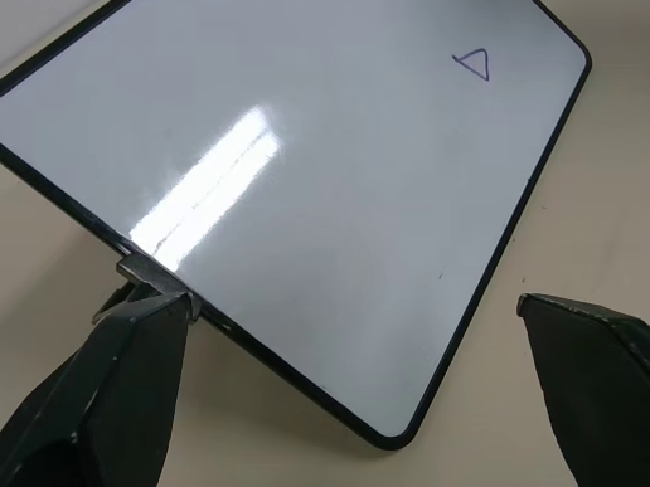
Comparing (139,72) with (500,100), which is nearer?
(139,72)

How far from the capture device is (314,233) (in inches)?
7.90

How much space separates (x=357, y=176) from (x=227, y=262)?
0.232 feet

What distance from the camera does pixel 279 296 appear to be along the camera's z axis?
187 millimetres

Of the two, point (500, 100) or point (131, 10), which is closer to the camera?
point (131, 10)

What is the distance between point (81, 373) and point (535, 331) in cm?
8.2

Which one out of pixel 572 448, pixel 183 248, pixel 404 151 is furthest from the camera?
pixel 404 151

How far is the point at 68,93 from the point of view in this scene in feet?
0.580

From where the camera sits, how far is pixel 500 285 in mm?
232

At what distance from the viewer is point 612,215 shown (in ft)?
0.820

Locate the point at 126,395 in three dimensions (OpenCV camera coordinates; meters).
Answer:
(-0.028, 0.022, 0.068)

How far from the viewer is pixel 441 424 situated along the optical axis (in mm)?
196

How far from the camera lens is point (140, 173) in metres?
0.179

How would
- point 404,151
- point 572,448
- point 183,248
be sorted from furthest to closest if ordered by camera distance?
1. point 404,151
2. point 183,248
3. point 572,448

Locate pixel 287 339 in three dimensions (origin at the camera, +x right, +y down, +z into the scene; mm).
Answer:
(-14, 36, 183)

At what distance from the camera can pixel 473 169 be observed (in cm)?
24.7

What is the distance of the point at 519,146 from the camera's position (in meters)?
0.265

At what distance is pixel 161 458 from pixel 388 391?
4.87 inches

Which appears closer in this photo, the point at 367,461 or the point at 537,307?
the point at 537,307

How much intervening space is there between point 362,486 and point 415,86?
0.185m

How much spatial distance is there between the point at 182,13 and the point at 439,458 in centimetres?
20.7

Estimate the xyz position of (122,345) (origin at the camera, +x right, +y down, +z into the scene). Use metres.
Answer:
(-0.029, 0.015, 0.069)

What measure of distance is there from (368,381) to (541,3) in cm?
26.6
